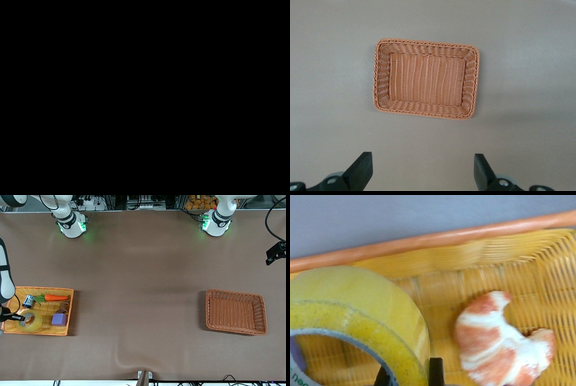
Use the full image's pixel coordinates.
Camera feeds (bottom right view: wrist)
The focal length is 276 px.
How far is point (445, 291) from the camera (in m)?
0.279
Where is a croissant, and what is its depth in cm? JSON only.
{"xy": [504, 339], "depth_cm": 25.0}
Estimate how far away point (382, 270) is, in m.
0.247
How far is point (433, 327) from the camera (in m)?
0.285
